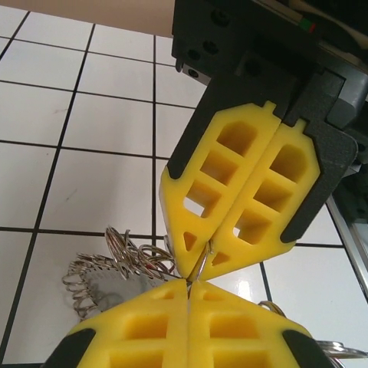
Operator: So how far is the spot at (168,63) from the spot at (155,111) in centimetres?
Robot: 12.6 cm or so.
Operator: From this vantage point, how far off is the spot at (324,37) in centimetres?
Robot: Its depth is about 9.6 cm.
Operator: So how far is the spot at (324,37) from the spot at (244,211) in centimetres?
Robot: Looks like 6.2 cm.
Operator: Depth reading at the spot at (155,111) in centimetres?
Robot: Around 38.8 cm.
Operator: Which is nearer to us in this shot, the spot at (26,38) or the spot at (323,198)?
Robot: It looks like the spot at (323,198) is nearer.
